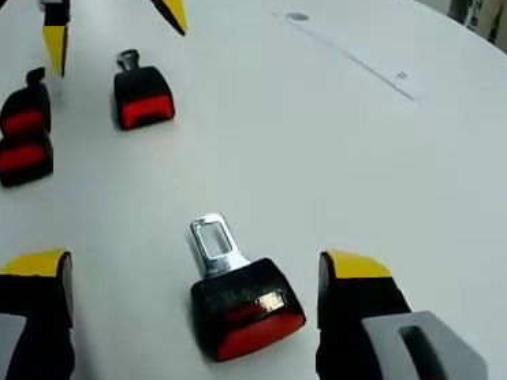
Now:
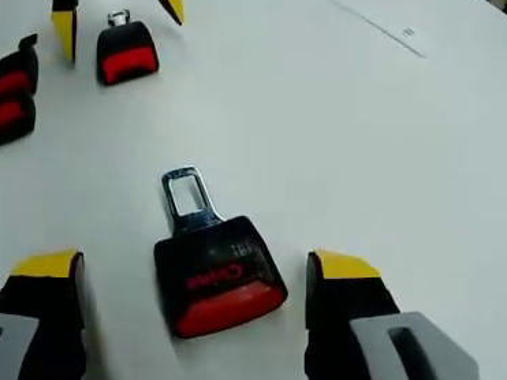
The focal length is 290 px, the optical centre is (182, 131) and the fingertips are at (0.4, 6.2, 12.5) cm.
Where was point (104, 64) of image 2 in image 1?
[123, 111]
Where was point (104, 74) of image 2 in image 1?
[123, 119]
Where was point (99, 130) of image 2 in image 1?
[120, 175]
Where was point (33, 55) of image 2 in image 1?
[44, 90]
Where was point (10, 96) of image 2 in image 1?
[27, 136]
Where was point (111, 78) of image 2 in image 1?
[129, 123]
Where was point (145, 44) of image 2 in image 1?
[162, 92]
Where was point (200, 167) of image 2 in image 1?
[223, 213]
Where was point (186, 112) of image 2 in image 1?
[204, 160]
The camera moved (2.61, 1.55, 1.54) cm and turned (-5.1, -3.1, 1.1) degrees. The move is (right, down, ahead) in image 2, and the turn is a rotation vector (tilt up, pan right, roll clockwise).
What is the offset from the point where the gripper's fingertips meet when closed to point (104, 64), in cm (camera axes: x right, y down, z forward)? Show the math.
Match in image 1: (123, 111)
Lens distortion: too large to triangulate
Depth by eye ≈ 23.0 cm
Right of the camera ≈ -6.4 cm
Down from the camera ≈ -5.5 cm
Offset = (right, down, depth) - fingertips = (-6.4, -5.5, 23.0) - (0.4, 6.2, 12.5) = (-6.8, -11.7, 10.5) cm
Between the fingers? no
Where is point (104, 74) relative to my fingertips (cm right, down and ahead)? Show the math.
Match in image 1: (123, 119)
Lens distortion: too large to triangulate
Depth by eye ≈ 23.7 cm
Right of the camera ≈ -6.6 cm
Down from the camera ≈ -4.8 cm
Offset = (right, down, depth) - fingertips = (-6.6, -4.8, 23.7) - (0.4, 6.2, 12.5) = (-7.0, -11.0, 11.2) cm
Between the fingers? no
